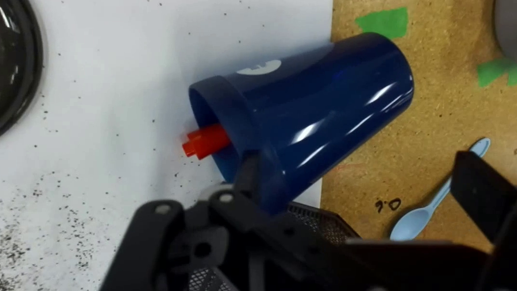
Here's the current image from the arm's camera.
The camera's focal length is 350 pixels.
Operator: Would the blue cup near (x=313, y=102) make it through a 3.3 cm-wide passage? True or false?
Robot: False.
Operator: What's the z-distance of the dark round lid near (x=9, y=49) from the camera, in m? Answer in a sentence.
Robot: The distance between the lens and the dark round lid near (x=9, y=49) is 0.166 m.
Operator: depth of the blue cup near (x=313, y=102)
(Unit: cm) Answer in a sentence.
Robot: The blue cup near (x=313, y=102) has a depth from the camera of 17.8 cm.
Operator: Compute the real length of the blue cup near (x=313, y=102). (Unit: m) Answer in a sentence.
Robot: The overall length of the blue cup near (x=313, y=102) works out to 0.126 m.
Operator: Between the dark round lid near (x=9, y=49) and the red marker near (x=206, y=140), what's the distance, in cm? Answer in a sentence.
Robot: The vector from the dark round lid near (x=9, y=49) to the red marker near (x=206, y=140) has a length of 10.1 cm.
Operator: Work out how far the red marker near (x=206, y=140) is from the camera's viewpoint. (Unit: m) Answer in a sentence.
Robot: Measured from the camera, the red marker near (x=206, y=140) is 0.199 m away.
